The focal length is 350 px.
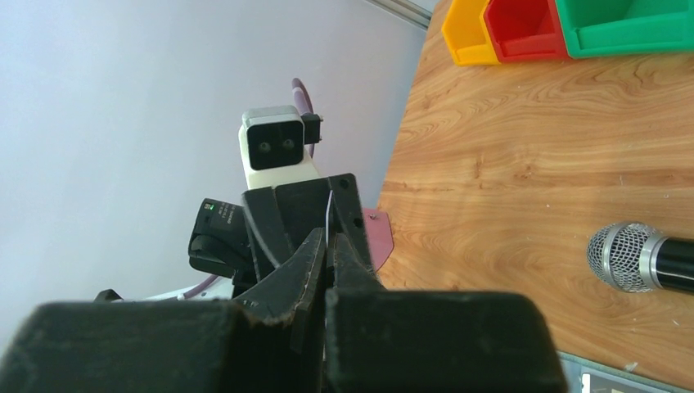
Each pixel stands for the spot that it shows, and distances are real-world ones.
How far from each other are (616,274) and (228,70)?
0.75 meters

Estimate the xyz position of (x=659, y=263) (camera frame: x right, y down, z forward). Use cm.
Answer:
(20.1, 4.4, 22.1)

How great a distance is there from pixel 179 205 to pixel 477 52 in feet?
2.06

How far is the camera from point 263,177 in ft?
0.86

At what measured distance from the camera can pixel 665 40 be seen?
10.49 inches

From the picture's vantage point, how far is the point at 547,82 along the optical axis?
0.42 m

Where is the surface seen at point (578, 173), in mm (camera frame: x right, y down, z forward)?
(230, -21, 342)

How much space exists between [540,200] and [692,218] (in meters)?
0.13

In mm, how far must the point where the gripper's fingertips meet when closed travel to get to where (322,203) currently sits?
100

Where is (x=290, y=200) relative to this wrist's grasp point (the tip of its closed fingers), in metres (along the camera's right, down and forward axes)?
(-0.031, -0.014, 0.096)

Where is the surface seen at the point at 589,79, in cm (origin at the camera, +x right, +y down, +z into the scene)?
(25.6, -12.0, 36.1)

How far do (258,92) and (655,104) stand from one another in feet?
2.21

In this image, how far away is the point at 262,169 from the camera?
265 mm

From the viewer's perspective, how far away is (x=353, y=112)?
0.83 metres

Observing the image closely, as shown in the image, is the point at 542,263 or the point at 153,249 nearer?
the point at 542,263

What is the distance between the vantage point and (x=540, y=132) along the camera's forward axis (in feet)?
1.32

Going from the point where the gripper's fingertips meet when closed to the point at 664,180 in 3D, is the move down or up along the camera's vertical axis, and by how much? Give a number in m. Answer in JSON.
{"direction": "up", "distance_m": 0.029}

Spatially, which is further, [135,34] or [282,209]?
[135,34]

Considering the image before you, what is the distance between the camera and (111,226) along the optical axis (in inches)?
27.54

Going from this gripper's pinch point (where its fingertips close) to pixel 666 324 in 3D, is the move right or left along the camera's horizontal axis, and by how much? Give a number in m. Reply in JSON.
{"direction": "right", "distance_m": 0.230}

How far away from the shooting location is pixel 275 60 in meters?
0.78

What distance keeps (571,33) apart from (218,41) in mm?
660

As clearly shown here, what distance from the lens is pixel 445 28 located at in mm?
550

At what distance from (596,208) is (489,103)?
0.25 m

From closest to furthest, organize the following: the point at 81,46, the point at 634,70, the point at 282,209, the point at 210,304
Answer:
the point at 210,304
the point at 282,209
the point at 634,70
the point at 81,46

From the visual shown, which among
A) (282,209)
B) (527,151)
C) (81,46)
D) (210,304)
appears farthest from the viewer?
(81,46)

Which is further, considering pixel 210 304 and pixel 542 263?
pixel 542 263
